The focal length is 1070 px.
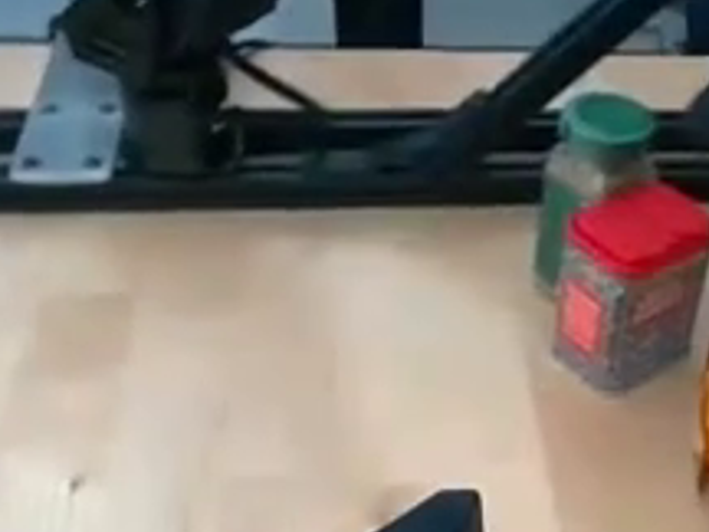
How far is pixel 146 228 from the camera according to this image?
0.61 m

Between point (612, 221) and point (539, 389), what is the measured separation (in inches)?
3.53

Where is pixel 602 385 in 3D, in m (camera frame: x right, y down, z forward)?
(0.119, 0.057, 0.500)

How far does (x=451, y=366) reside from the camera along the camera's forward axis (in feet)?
1.71

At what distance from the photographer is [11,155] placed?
64.5 centimetres

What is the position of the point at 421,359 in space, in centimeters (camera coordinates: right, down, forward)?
(3.4, 4.6, 52.6)

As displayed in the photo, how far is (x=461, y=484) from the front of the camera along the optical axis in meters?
0.46

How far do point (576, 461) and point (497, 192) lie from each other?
7.82 inches

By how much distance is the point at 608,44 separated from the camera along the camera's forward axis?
1.859 feet

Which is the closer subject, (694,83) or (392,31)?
(694,83)

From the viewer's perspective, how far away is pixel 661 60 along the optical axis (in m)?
0.72

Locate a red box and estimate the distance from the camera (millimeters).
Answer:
(631,287), 461 millimeters

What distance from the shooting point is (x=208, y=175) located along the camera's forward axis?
0.62m

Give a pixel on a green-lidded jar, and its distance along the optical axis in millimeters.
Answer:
(595, 146), 490 millimeters

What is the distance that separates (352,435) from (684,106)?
336 millimetres

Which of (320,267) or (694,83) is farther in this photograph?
(694,83)

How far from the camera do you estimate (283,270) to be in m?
0.58

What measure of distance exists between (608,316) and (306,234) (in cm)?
19.6

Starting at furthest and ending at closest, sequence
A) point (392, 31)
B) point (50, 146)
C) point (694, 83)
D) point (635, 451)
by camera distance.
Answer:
1. point (392, 31)
2. point (694, 83)
3. point (50, 146)
4. point (635, 451)
